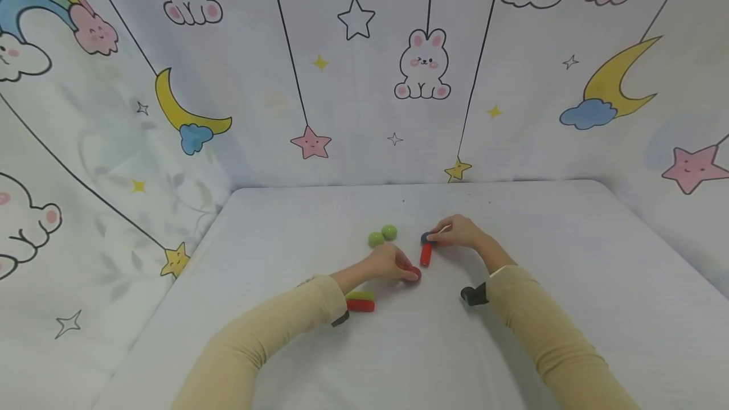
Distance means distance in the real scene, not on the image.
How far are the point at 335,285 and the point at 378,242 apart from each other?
0.731 ft

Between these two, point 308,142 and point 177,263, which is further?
point 308,142

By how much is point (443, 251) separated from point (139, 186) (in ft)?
1.92

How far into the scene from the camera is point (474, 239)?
1.512 ft

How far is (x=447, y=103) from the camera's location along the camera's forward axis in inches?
23.17

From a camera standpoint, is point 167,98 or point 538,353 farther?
point 167,98

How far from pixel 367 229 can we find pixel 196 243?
398 mm

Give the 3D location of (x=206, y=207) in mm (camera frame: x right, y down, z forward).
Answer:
(-390, 6, 671)

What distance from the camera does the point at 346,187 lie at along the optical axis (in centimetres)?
77.4

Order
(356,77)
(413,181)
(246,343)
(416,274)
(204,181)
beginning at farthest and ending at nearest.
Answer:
(413,181), (204,181), (356,77), (416,274), (246,343)

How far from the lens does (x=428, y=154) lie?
68.6 centimetres

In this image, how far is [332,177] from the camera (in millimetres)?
753

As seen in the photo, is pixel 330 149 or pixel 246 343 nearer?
pixel 246 343

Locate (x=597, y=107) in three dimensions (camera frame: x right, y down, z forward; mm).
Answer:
(503, -233, 574)

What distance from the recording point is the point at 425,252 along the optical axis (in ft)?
1.80

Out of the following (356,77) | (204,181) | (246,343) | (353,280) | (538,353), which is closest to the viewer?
(246,343)

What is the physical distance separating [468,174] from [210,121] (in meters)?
0.67

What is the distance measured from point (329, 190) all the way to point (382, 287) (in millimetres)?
363

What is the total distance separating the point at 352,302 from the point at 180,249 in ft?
1.28

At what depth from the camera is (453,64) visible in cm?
52.3

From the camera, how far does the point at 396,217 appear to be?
0.66 metres

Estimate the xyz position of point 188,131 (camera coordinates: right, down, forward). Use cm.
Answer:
(-40.2, -19.0, 62.0)

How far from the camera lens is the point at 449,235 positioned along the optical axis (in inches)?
20.04
